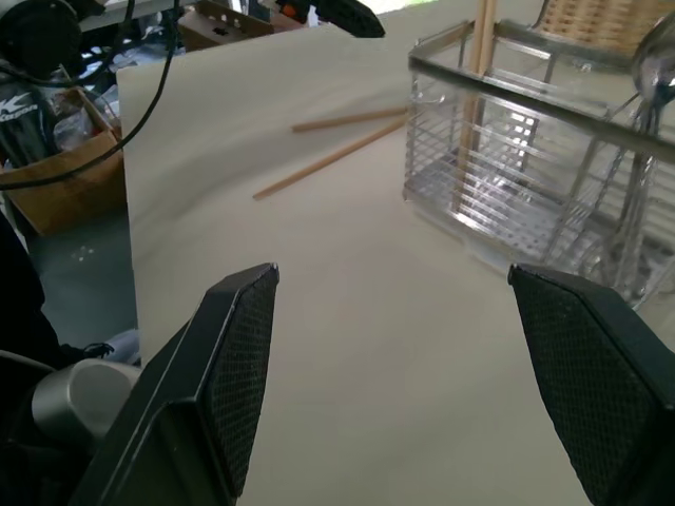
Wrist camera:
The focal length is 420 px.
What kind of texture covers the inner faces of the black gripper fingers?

A fine grid-like texture

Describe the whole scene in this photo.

Two black gripper fingers reach over a pale tabletop where a couple of thin wooden sticks lie. A metal wire basket on the right holds shiny metal cutlery and upright wooden sticks, with a woven item behind it. Cables, a cardboard box and other clutter are visible off the left side of the table.

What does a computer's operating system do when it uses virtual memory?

It gives each program its own memory address space and can move data between RAM and storage as needed.

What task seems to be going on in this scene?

Sorting utensils into a basket

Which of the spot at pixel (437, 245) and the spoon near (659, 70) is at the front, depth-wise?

spoon near (659, 70)

